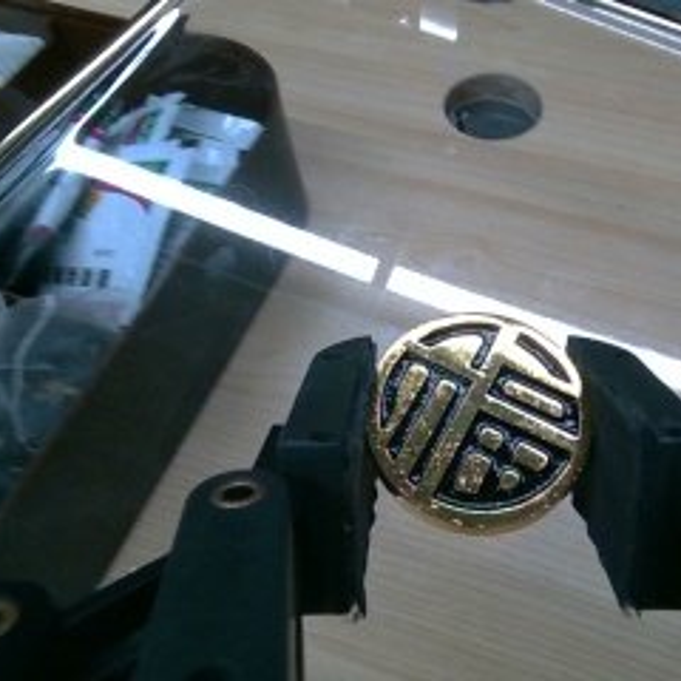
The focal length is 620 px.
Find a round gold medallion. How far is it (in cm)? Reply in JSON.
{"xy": [475, 418], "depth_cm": 8.8}
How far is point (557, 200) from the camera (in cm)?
28.1
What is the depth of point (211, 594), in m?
0.05
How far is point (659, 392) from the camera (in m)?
0.08
